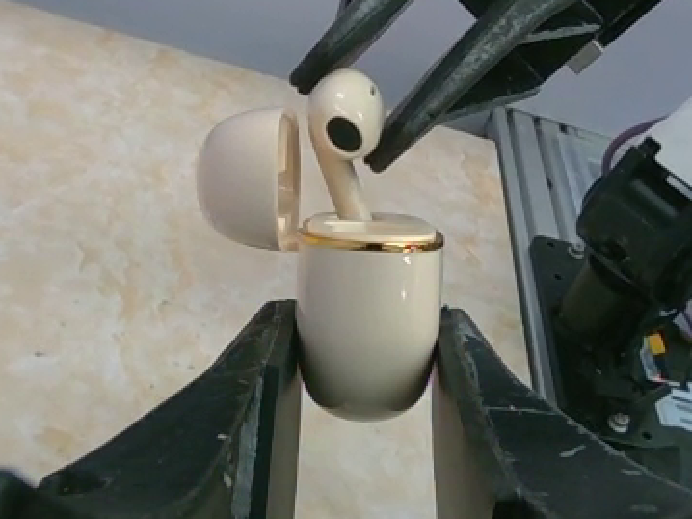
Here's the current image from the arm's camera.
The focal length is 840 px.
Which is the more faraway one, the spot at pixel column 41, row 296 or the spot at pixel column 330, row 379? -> The spot at pixel column 41, row 296.
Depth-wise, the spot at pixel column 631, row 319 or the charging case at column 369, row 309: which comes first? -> The charging case at column 369, row 309.
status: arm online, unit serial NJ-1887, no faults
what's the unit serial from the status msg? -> The unit serial is NJ-1887.
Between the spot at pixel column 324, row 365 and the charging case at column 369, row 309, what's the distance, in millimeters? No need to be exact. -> About 12 millimeters.
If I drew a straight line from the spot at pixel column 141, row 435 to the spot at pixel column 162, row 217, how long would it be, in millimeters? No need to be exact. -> About 503 millimeters.
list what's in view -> An earbud, an open charging case with a gold rim, black gripper fingers, a mottled beige surface, a metal rail and some black hardware on the right.
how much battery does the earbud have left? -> can't tell from the photo
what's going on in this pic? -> One black gripper holds an open cream charging case while another pair of black fingers holds an earbud right at the top of it, above a mottled beige surface.
